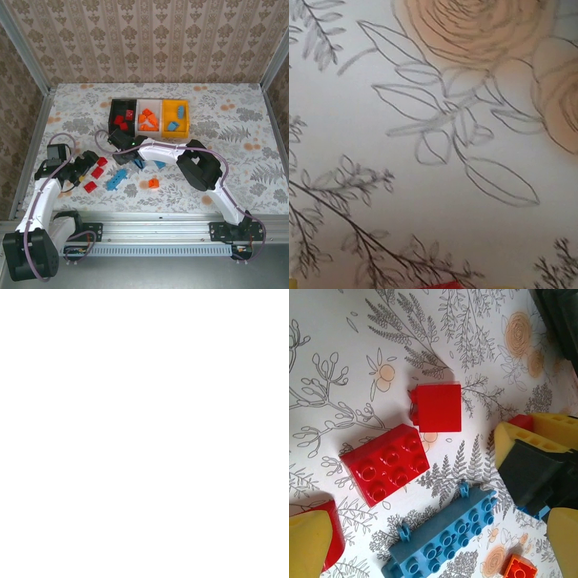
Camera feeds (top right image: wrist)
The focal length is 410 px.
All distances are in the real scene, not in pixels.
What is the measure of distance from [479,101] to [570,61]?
0.026 meters

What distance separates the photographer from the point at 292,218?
0.324ft

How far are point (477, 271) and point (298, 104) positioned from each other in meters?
0.061

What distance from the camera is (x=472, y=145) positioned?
0.105m

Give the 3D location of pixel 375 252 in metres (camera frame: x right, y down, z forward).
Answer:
(-0.014, 0.027, 0.100)

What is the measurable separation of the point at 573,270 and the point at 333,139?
0.068 meters

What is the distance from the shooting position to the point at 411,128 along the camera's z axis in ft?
0.341

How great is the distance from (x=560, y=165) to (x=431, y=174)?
0.033 m

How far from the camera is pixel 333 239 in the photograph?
9.9cm

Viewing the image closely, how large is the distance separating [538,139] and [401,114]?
35 millimetres

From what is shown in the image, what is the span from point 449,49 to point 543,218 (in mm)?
49

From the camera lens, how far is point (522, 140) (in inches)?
4.20

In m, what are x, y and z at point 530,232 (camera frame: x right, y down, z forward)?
(0.024, 0.022, 0.105)

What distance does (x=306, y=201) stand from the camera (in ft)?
0.326

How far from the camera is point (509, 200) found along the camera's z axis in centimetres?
10.5

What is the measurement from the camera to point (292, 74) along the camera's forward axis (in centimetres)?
10.2

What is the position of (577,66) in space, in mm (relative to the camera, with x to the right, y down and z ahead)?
(37, -20, 110)

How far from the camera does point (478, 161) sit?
0.344 feet
